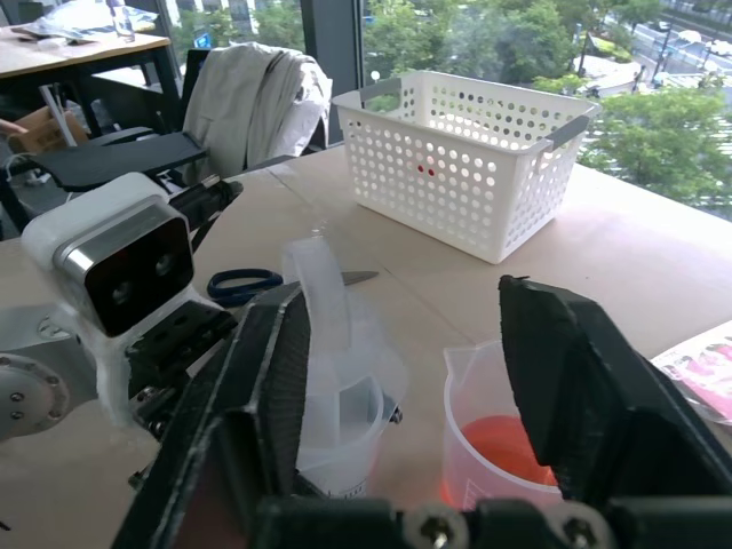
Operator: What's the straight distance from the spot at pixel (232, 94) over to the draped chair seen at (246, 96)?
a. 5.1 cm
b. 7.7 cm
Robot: a
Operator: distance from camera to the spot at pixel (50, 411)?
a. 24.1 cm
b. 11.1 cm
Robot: a
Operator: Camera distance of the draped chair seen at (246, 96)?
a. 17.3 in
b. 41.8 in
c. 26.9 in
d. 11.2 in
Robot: b
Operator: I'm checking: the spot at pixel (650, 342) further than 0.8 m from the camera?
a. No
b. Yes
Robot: a
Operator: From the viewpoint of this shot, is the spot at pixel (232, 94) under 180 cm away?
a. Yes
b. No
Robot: a
